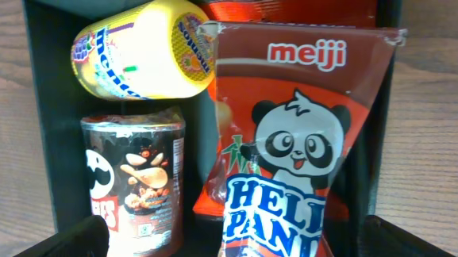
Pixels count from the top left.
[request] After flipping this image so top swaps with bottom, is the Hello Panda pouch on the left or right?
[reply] Right
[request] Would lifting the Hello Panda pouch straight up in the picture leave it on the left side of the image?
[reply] No
